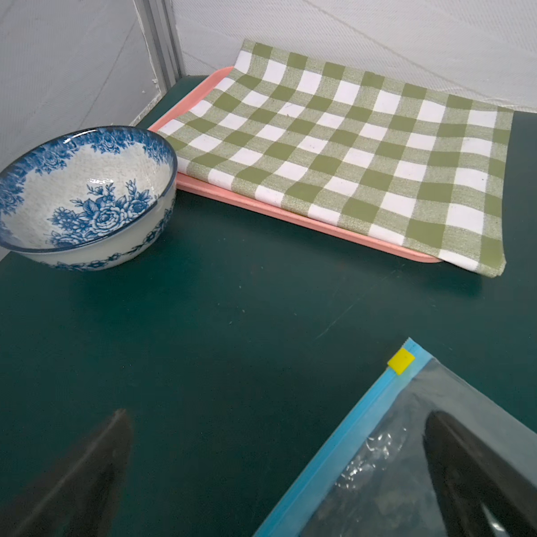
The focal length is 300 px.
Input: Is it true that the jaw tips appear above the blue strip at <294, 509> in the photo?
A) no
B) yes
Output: B
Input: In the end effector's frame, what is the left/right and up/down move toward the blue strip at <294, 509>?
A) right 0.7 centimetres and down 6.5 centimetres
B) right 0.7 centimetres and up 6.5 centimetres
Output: A
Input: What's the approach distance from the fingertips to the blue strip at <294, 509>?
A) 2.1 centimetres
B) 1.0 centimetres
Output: B
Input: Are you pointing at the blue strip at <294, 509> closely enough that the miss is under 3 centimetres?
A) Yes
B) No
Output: B
